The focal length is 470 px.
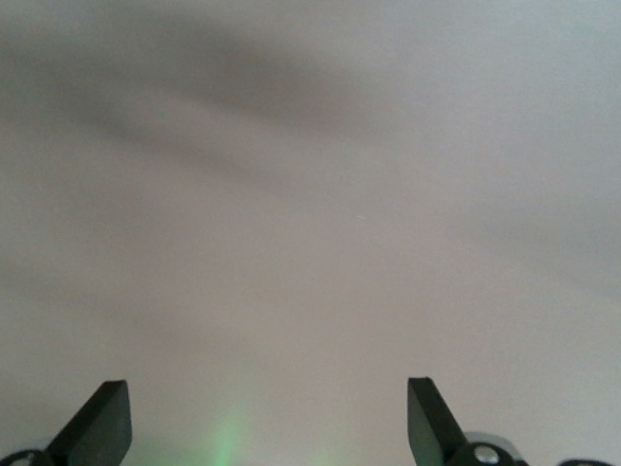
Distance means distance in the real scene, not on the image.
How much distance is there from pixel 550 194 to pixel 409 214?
9.6cm

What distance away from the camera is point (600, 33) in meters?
0.260

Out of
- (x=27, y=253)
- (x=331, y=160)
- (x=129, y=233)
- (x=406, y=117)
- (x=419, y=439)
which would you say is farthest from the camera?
(x=27, y=253)

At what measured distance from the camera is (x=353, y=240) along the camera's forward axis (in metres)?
0.371

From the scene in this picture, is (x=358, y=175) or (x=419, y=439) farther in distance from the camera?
(x=358, y=175)

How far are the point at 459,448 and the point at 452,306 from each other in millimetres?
291

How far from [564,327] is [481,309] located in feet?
0.220

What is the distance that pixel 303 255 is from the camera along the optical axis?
0.388m

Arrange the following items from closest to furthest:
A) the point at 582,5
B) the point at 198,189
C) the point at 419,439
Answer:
the point at 419,439, the point at 582,5, the point at 198,189

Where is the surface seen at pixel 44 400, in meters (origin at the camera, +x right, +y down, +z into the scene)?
(-0.332, 0.209, 0.586)

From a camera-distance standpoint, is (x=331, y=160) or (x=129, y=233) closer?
(x=331, y=160)

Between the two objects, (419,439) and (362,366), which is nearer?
(419,439)

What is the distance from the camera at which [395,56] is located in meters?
0.285

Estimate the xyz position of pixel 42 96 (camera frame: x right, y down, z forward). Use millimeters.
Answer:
(-199, -101, 340)

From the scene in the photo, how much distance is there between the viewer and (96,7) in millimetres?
296

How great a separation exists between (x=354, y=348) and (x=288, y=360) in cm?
6.9

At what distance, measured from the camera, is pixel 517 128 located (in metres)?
0.300

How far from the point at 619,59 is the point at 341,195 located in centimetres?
18.9

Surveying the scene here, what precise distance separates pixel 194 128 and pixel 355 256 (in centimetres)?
15.8

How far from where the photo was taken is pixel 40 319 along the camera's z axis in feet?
1.616

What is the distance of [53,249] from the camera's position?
43.1 cm

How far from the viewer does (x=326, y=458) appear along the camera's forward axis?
21.79 inches

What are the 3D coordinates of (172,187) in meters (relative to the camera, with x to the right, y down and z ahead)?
(-0.109, -0.036, 0.369)
